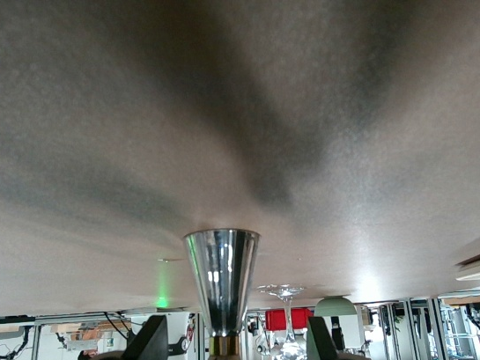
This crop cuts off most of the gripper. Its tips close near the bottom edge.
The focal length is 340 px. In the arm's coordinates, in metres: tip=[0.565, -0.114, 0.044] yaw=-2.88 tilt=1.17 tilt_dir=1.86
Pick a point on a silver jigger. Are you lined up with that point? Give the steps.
Silver jigger: pixel (222, 265)
Going straight down, the gripper lands at: (235, 344)
Gap right in the image ≈ -0.003 m
Gap up in the image ≈ 0.011 m
Image right, in the arm's axes = (cos(yaw), sin(yaw)) = (cos(-2.88), sin(-2.88)) = (-0.966, -0.259)
Image up, in the arm's axes = (-sin(yaw), cos(yaw)) = (0.259, -0.966)
Move = gap right · image right + gap up · image up = -0.003 · (-0.966, -0.259) + 0.011 · (0.259, -0.966) = (0.006, -0.010) m
Target = tip + move = (0.565, -0.114) + (0.006, -0.010) = (0.571, -0.124) m
Distance to move = √(0.006² + (-0.010)²) = 0.012 m
Lined up (within 0.02 m)? 0.012 < 0.02, so yes
